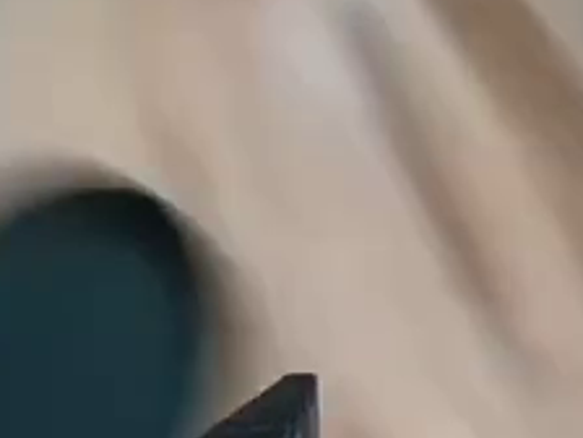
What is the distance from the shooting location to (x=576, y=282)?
1.061 feet

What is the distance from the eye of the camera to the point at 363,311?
35.2 centimetres

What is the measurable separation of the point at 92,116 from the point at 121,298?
113mm

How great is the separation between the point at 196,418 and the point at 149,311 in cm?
5.5

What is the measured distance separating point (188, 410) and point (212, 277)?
0.200 ft

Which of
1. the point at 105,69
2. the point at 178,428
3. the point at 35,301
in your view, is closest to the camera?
the point at 178,428

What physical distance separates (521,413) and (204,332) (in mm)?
142

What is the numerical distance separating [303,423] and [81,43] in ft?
1.40

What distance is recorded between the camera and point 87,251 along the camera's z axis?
0.41m

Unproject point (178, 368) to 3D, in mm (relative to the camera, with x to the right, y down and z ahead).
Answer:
(-47, 64, 368)

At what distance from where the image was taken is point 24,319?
1.342ft

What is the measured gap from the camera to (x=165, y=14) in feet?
1.54

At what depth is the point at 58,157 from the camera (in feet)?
1.48

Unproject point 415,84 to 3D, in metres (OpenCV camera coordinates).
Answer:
(0.058, -0.062, 0.392)

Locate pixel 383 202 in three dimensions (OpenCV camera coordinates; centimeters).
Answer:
(4.1, -0.7, 37.1)

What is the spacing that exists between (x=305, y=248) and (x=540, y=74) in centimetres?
13.0

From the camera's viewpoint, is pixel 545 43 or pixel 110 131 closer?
pixel 545 43

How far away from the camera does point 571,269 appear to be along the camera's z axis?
0.33 m

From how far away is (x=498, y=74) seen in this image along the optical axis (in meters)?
0.38

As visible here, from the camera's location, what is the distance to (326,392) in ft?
1.12

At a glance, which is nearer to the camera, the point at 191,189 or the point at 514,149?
the point at 514,149

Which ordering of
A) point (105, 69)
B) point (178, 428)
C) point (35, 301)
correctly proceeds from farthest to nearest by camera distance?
point (105, 69)
point (35, 301)
point (178, 428)

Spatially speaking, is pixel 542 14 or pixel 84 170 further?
pixel 84 170
